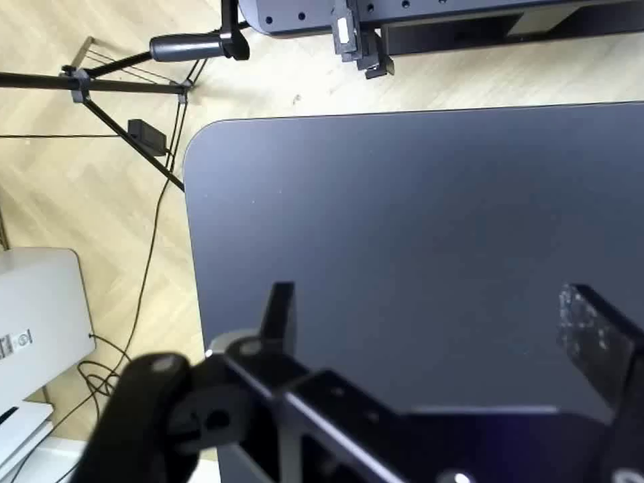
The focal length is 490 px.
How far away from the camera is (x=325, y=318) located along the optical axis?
519mm

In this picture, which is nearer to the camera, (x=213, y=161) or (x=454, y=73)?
(x=213, y=161)

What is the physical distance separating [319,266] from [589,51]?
952mm

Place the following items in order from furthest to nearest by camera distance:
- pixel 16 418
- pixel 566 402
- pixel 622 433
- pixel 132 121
pixel 16 418
pixel 132 121
pixel 566 402
pixel 622 433

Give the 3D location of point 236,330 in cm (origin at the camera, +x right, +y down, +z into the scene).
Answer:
(-9.5, 9.9, 55.1)

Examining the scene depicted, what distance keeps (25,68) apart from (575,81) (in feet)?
4.89

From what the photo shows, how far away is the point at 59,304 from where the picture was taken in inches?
61.25

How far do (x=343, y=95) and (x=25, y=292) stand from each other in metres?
1.06

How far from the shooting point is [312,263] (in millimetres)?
508

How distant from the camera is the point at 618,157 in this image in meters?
0.41

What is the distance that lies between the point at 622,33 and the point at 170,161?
1.16 metres

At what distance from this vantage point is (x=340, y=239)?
19.40 inches

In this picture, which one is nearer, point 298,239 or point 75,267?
point 298,239

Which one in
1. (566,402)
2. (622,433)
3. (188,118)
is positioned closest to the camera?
(622,433)

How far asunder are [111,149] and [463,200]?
1293 millimetres

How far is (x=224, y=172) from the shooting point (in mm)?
506

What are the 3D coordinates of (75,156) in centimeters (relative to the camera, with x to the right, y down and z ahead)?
(-74.3, -25.6, 151.5)

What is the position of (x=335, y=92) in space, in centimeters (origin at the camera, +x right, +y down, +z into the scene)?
(3.4, -37.8, 124.8)

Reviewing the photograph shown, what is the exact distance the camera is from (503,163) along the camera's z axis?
0.43 m

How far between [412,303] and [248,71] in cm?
98.4

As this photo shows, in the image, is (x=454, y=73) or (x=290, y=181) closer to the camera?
(x=290, y=181)

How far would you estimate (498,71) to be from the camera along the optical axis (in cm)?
114.2

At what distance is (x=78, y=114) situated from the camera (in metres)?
1.47
